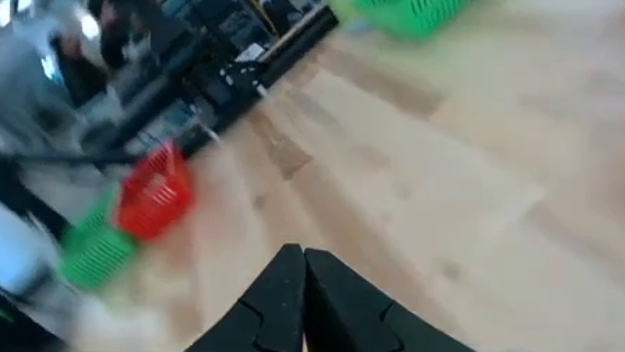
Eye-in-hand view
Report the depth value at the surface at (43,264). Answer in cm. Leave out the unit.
79.0
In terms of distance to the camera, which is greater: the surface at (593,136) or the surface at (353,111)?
surface at (353,111)
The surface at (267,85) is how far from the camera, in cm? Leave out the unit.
73.9
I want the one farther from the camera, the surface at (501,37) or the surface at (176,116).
surface at (176,116)
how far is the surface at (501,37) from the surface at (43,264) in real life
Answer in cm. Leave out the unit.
81.6
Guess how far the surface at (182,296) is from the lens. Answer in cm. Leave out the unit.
45.2
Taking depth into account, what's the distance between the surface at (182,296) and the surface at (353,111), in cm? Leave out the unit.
26.9
